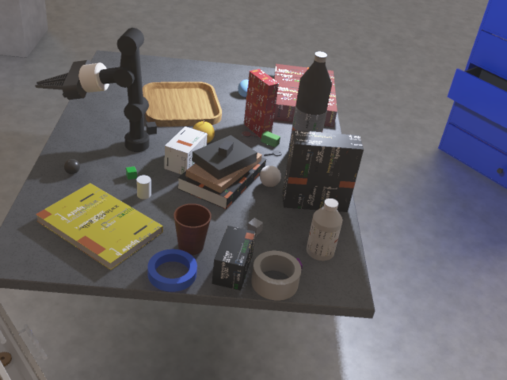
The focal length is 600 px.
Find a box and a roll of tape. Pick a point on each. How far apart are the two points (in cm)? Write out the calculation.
Box: pixel (321, 169), depth: about 146.0 cm
Roll of tape: pixel (168, 282), depth: about 125.3 cm
Offset across the image: about 42.1 cm
Depth offset = 146.0 - 125.3 = 20.7 cm
Total distance = sqrt(offset across the image^2 + depth offset^2) = sqrt(42.1^2 + 20.7^2) = 46.9 cm
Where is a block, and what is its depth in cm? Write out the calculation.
Pixel: (270, 138)
Opposite edges: (261, 135), (279, 142)
Span in pixels = sqrt((279 - 261)^2 + (142 - 135)^2) = 19 px
Real span: about 5.7 cm
Depth = focal length * real span / span in pixels = 600 * 5.7 / 19 = 180.0 cm
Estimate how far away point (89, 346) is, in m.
1.884
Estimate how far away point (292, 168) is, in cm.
145.6
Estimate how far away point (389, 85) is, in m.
3.596
